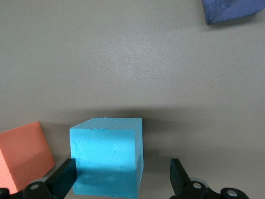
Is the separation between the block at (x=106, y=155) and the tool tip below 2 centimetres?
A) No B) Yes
A)
